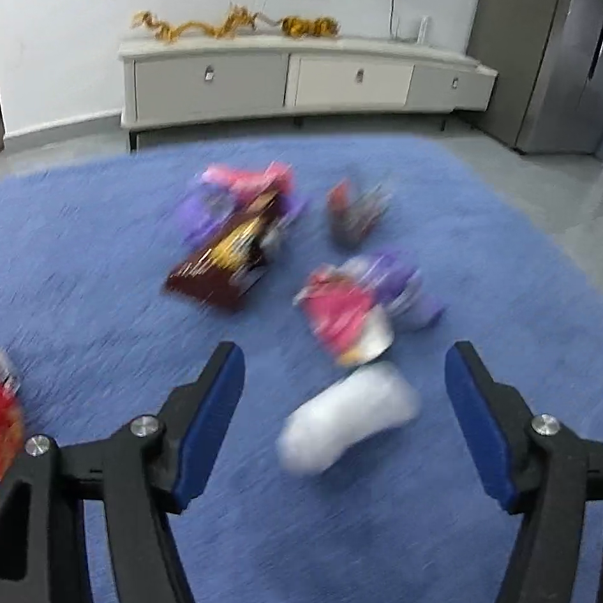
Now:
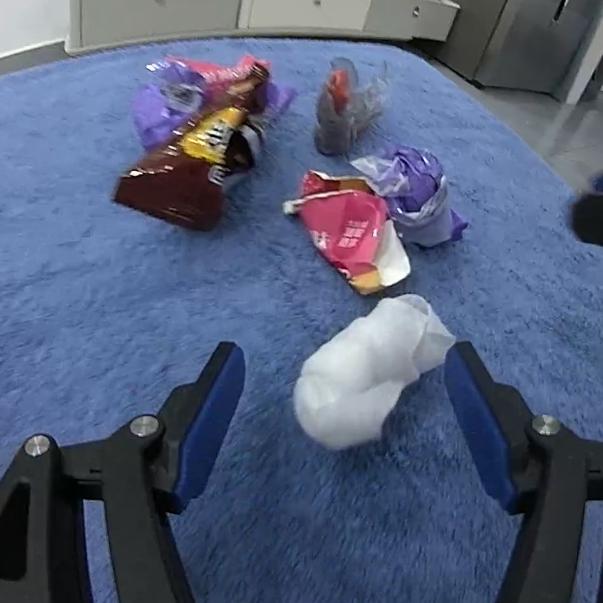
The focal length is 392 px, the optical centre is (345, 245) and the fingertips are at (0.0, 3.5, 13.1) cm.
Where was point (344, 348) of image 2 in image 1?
[318, 407]
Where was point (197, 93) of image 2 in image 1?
[230, 202]
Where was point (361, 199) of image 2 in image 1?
[349, 294]
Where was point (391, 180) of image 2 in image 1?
[370, 280]
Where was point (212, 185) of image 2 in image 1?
[234, 285]
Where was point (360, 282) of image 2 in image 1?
[344, 358]
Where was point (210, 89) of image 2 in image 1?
[240, 198]
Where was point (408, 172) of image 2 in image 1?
[384, 273]
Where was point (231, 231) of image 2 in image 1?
[251, 316]
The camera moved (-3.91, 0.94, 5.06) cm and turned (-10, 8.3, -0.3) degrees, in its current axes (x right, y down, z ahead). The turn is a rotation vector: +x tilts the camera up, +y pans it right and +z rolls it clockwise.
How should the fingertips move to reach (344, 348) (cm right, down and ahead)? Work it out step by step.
Same point in image 1: (318, 407)
Lens distortion: small
Without the rotation = (318, 407) rotated by (10, -8.3, 0.3) degrees = (262, 334)
Shift in x = 262 - 344 = -82 px
Pixels from centre = 262 - 345 = -83 px
Depth = (focal length * move right - pixels from centre * move ahead) / shift = (392 * (-3.91) - (-83) * 5.06) / (-82) = (-1532.72 - (-419.98)) / (-82) = -1112.74 / (-82) = 13.6 cm
Right of the camera ≈ -0.1 cm
Down from the camera ≈ 3.7 cm
From the fingertips = (right, down, depth) - fingertips = (-0.1, 3.7, 13.6) - (0.0, 3.5, 13.1) = (-0.1, 0.2, 0.5) cm
Is that point where the fingertips would close? yes
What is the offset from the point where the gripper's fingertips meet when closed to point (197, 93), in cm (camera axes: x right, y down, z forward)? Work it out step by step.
Same point in image 1: (230, 202)
Lens distortion: too large to triangulate
Depth ≈ 18.5 cm
Right of the camera ≈ -7.8 cm
Down from the camera ≈ -8.0 cm
From the fingertips = (right, down, depth) - fingertips = (-7.8, -8.0, 18.5) - (0.0, 3.5, 13.1) = (-7.8, -11.5, 5.4) cm
Is that point where the fingertips would close? no
